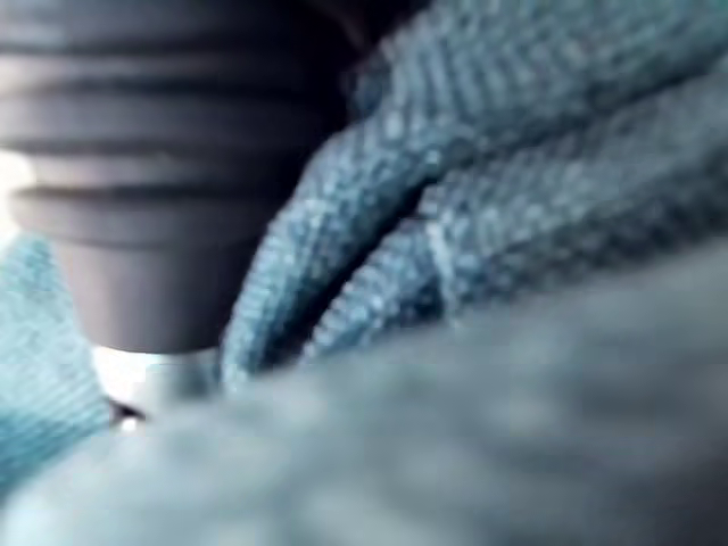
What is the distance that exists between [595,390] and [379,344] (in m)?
0.034

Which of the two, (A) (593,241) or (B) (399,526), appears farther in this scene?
(A) (593,241)

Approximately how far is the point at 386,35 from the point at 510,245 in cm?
5.3

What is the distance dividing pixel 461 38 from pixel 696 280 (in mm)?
44

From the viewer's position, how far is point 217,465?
0.094 meters

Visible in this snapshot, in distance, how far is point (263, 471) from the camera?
98 mm

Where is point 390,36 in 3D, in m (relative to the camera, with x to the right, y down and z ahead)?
(0.006, -0.045, 0.062)

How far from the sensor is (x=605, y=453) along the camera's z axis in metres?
0.047

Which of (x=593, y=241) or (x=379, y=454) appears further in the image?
(x=593, y=241)

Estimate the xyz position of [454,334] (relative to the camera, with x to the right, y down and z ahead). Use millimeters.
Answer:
(10, 5, 36)

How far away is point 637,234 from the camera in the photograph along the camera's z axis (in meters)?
0.060

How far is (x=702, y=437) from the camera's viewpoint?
0.133 feet

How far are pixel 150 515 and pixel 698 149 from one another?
4.42 inches

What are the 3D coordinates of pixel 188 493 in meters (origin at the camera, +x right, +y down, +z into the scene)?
(-0.035, 0.044, 0.072)

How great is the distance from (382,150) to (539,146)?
0.054 ft

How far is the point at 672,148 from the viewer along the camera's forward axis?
0.148ft

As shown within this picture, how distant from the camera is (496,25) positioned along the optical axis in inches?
1.40

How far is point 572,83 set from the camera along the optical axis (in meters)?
0.033

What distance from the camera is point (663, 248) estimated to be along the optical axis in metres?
0.048

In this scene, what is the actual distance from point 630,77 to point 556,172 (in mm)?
16

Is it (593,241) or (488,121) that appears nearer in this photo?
(488,121)
